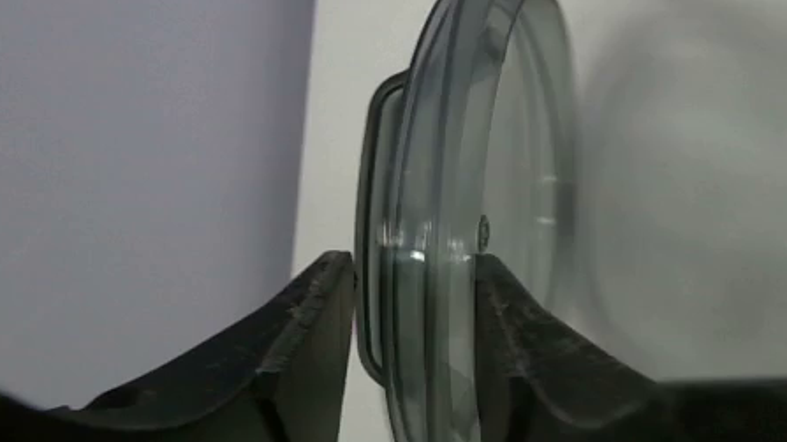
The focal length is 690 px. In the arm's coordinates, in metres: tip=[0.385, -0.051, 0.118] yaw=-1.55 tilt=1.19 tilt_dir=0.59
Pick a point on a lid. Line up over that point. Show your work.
Lid: at (469, 162)
Spot straight below the gripper: (686, 241)
Error right in the image ~ 0.018 m, after correcting for the viewing angle (in raw pixels, the point is left of the landing spot)
Error up in the image ~ 0.021 m
Image right, in the arm's axes = (cos(yaw), sin(yaw)) = (cos(-1.55), sin(-1.55)) = (0.021, -1.000)
Image up, in the arm's axes = (-sin(yaw), cos(yaw)) = (1.000, 0.021)
Move = error right * image right + error up * image up = 0.018 * (0.021, -1.000) + 0.021 * (1.000, 0.021) = (0.021, -0.018) m
New position = tip + move = (0.385, -0.051) + (0.021, -0.018) = (0.406, -0.069) m
Length of the move = sqrt(0.021**2 + (-0.018)**2) = 0.028 m
Lined up already (within 0.02 m)? 0.028 >= 0.02, so no
